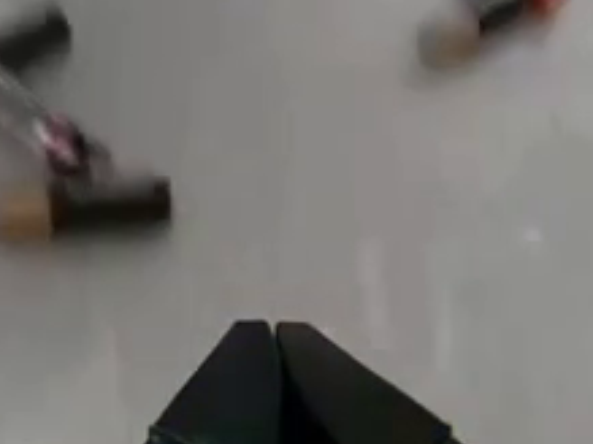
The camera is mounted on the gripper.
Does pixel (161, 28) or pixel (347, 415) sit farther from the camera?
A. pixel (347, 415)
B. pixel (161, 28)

B

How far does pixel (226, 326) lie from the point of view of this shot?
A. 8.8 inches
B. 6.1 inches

A

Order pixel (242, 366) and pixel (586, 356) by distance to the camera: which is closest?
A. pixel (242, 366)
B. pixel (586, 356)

A

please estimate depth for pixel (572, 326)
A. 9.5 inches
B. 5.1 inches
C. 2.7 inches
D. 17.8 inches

A

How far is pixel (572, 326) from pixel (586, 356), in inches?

0.4 inches

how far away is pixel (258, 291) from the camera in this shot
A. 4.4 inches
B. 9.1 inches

B

